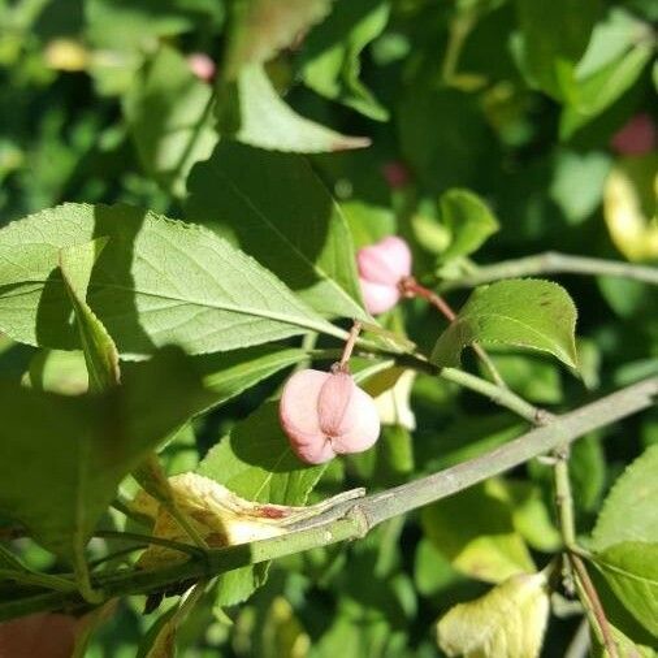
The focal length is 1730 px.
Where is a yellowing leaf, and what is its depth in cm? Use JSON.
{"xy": [219, 515], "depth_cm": 20.4}
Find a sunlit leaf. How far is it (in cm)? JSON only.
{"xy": [513, 320], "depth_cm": 20.9}
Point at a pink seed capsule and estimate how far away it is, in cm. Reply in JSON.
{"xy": [327, 415], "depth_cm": 21.8}
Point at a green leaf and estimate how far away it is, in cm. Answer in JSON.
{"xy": [256, 480], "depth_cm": 22.9}
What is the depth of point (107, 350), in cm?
18.9
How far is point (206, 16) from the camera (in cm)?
29.8
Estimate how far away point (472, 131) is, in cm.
31.8
